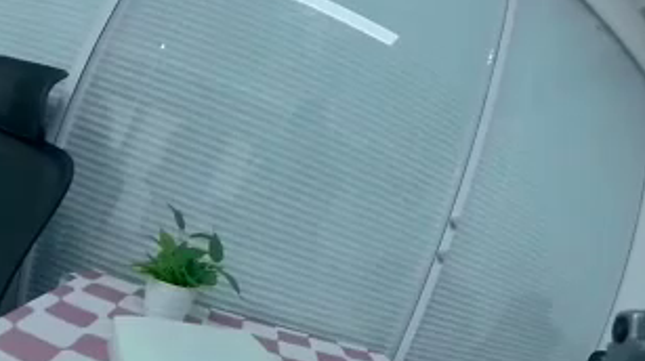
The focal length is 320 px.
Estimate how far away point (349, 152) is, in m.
0.826
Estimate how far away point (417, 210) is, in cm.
88.4
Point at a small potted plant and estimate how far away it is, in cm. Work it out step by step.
Location: (188, 261)
Opposite edges: (145, 275), (221, 246)
Span in pixels = √((221 - 145)² + (275 - 246)²) = 81 px
Actual span ≈ 15.8 cm
Depth = focal length × actual span / span in pixels = 320 × 15.8 / 81 = 62.4 cm
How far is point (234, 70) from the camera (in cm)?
74.2
